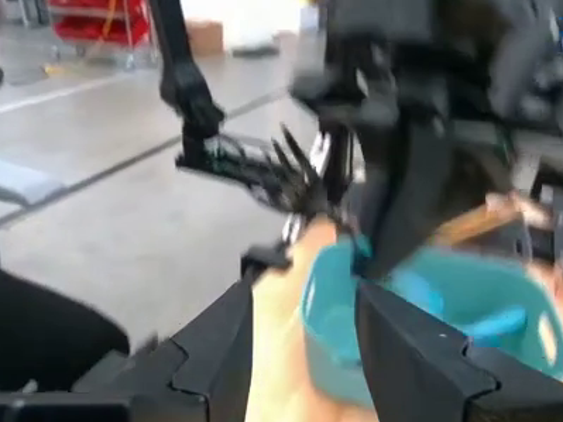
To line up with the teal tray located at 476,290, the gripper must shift right.
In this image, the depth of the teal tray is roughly 439mm.
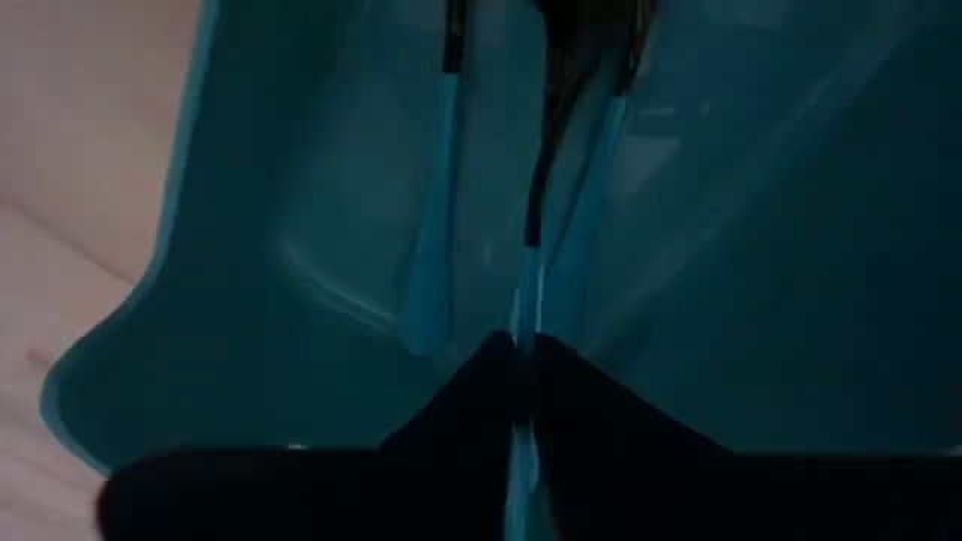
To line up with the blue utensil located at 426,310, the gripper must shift left.
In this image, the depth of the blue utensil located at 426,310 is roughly 171mm.
